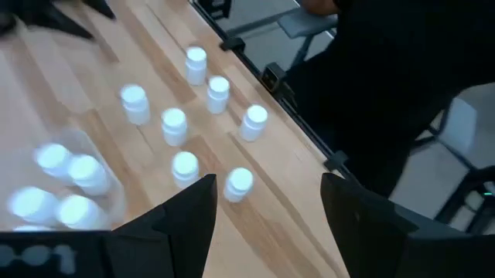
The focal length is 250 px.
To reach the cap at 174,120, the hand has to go left.
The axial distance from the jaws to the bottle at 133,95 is 30.8 centimeters.
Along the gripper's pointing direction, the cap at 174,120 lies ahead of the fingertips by 28.8 centimeters.
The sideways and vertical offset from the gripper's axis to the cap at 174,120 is 13.0 centimeters to the left and 5.0 centimeters down.
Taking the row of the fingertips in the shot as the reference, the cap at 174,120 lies above it.
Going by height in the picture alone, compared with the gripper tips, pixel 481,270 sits lower.
